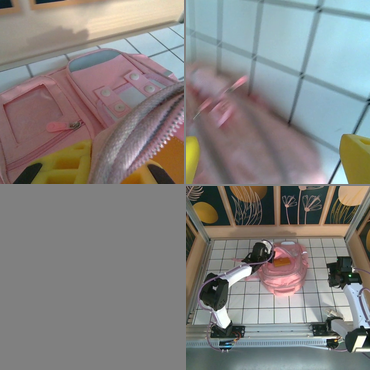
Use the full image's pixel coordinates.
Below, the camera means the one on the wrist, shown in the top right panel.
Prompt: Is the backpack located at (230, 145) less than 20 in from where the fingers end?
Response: yes

